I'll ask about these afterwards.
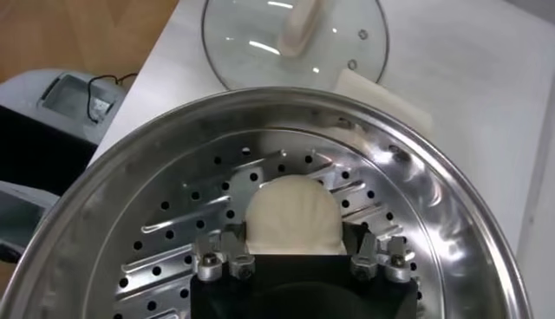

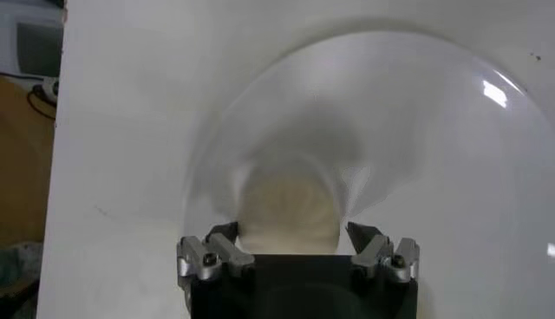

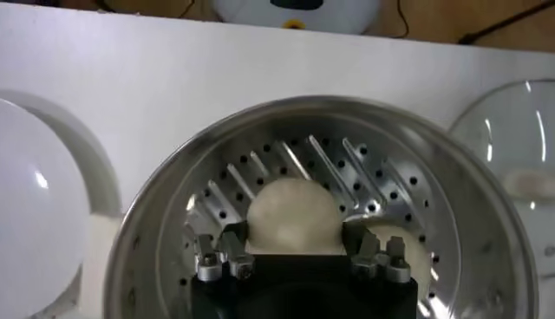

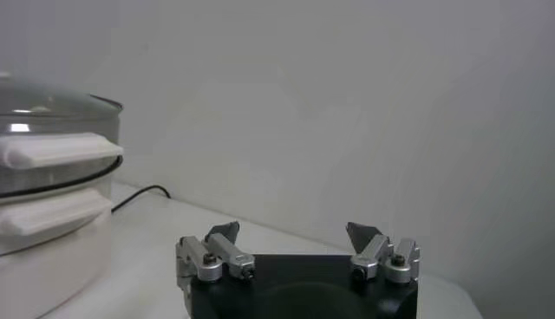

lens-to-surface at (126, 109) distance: 66.2 centimeters
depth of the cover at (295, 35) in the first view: 36.5 centimeters
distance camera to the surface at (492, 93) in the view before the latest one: 40.2 centimeters
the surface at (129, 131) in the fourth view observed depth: 66.7 centimeters
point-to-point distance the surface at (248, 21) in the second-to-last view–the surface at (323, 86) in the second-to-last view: 56.3 centimeters
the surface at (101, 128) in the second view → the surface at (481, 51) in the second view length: 33.4 centimeters
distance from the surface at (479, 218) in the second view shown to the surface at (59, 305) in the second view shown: 37.5 centimeters
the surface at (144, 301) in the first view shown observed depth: 21.3 centimeters
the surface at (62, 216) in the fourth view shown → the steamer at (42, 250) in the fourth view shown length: 5.5 centimeters
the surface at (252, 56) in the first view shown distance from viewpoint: 41.5 centimeters
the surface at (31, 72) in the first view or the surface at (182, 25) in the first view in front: the surface at (182, 25) in the first view
